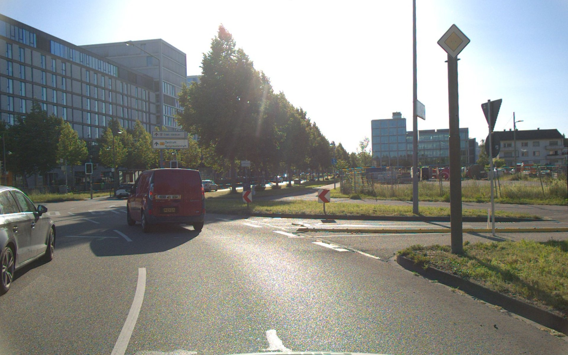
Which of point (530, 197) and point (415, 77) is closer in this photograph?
point (415, 77)

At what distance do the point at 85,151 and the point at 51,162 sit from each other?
50.2 feet

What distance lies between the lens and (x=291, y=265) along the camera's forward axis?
837cm

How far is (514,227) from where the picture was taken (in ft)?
45.7

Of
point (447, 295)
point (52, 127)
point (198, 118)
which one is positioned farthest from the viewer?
point (52, 127)

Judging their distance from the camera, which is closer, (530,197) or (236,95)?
(530,197)

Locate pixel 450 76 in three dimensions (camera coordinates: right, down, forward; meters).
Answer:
(2.82, -1.63, 8.32)

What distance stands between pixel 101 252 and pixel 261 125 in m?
31.7

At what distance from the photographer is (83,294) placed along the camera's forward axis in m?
6.41

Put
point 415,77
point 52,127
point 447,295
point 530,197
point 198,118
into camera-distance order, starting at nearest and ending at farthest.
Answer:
point 447,295 → point 415,77 → point 530,197 → point 198,118 → point 52,127

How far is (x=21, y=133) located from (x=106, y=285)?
2836 inches

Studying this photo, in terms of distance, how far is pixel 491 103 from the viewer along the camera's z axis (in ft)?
38.7

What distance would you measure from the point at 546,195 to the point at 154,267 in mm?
20221

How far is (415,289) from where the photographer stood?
260 inches

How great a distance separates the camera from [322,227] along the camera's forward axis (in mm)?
15012

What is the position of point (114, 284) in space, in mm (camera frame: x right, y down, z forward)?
(-2520, 1518, 6901)

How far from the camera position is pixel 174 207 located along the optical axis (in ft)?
42.6

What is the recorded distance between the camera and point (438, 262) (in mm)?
7640

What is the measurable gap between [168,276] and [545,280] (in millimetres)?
5342

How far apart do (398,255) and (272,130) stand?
36433 mm

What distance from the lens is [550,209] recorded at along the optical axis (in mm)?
19014

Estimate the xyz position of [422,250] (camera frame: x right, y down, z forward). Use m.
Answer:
(2.47, 1.33, 8.80)

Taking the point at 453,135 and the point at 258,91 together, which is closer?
the point at 453,135
